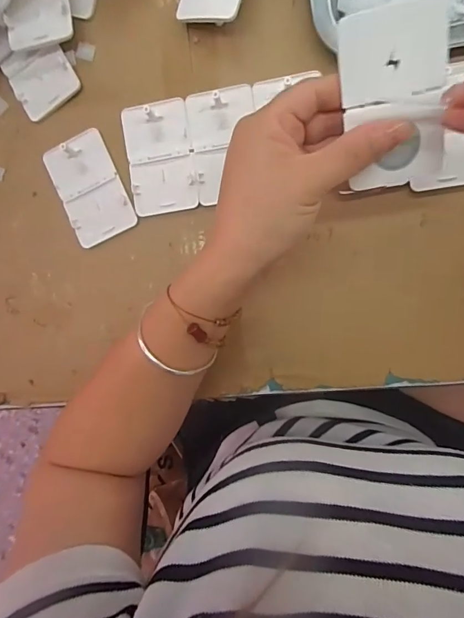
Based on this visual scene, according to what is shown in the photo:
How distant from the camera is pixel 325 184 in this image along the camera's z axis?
0.216 metres

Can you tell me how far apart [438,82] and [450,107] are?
0.090ft

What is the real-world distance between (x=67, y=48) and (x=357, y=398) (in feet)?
1.433

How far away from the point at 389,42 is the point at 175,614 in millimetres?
293

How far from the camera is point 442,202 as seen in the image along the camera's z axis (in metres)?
0.303

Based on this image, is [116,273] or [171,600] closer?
[171,600]

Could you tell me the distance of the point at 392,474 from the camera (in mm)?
242

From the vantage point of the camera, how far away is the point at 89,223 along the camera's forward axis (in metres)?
0.337

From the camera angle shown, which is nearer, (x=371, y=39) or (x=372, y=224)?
(x=371, y=39)

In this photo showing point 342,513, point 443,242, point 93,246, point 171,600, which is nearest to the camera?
point 171,600

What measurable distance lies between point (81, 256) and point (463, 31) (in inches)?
12.73

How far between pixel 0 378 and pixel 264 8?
37.3 centimetres

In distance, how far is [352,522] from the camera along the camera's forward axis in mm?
221

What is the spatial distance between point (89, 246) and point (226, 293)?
155 millimetres

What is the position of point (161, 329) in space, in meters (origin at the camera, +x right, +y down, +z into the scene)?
(-0.046, 0.013, 0.267)

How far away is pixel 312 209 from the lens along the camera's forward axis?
0.720 ft

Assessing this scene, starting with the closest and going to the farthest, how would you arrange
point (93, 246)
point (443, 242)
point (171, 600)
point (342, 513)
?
point (171, 600)
point (342, 513)
point (443, 242)
point (93, 246)

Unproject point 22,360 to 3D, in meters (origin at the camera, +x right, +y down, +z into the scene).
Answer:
(-0.182, 0.044, 0.355)

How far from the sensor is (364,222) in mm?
312

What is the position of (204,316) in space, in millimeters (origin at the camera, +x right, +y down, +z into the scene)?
(-17, 4, 250)

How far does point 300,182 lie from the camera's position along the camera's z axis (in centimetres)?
21.2

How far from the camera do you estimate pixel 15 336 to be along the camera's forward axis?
1.162 feet

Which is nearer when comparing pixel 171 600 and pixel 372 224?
pixel 171 600
